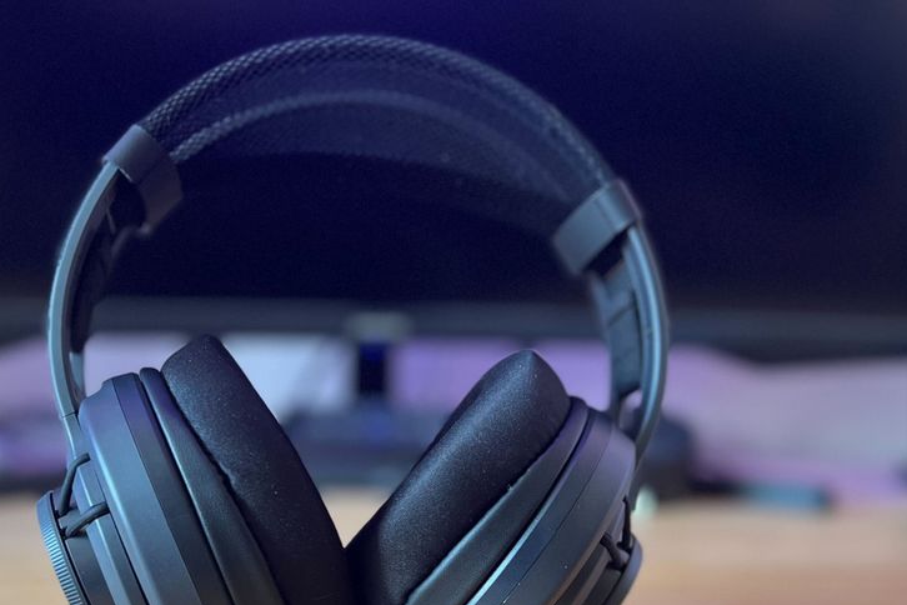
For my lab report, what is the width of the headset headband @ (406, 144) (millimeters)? 167 millimeters.
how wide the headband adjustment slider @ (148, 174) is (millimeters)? 16 millimeters.
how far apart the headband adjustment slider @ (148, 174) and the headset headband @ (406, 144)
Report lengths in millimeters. 99 millimeters.
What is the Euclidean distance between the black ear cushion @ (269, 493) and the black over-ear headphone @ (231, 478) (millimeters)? 11 millimeters.
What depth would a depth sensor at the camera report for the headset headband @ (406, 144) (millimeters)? 489 millimeters.
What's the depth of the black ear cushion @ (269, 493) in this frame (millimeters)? 394 millimeters.
